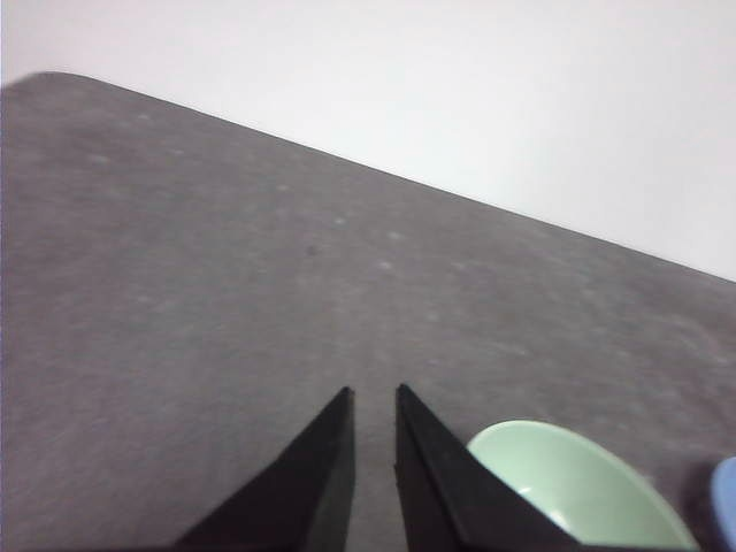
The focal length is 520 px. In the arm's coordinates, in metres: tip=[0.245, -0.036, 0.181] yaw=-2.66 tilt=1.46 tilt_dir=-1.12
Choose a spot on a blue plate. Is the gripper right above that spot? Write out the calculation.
Blue plate: pixel (719, 483)
Spot straight below the gripper: below the image
Gap right in the image ~ 0.310 m
Gap up in the image ~ 0.176 m
Image right, in the arm's axes = (cos(yaw), sin(yaw)) = (cos(-2.66), sin(-2.66)) = (-0.886, -0.463)
Image up, in the arm's axes = (-sin(yaw), cos(yaw)) = (0.463, -0.886)
Move = gap right * image right + gap up * image up = 0.310 * (-0.886, -0.463) + 0.176 * (0.463, -0.886) = (-0.193, -0.299) m
Target = tip + move = (0.245, -0.036) + (-0.193, -0.299) = (0.052, -0.335) m
Distance to move = sqrt((-0.193)**2 + (-0.299)**2) = 0.356 m
Lined up (within 0.02 m)? 0.356 >= 0.02, so no
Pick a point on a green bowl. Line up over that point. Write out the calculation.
Green bowl: pixel (583, 488)
Spot straight below the gripper: below the image
Gap right in the image ~ 0.172 m
Gap up in the image ~ 0.126 m
Image right, in the arm's axes = (cos(yaw), sin(yaw)) = (cos(-2.66), sin(-2.66)) = (-0.886, -0.463)
Image up, in the arm's axes = (-sin(yaw), cos(yaw)) = (0.463, -0.886)
Move = gap right * image right + gap up * image up = 0.172 * (-0.886, -0.463) + 0.126 * (0.463, -0.886) = (-0.094, -0.191) m
Target = tip + move = (0.245, -0.036) + (-0.094, -0.191) = (0.151, -0.227) m
Distance to move = sqrt((-0.094)**2 + (-0.191)**2) = 0.213 m
Lined up to begin with (within 0.02 m)? 0.213 >= 0.02, so no
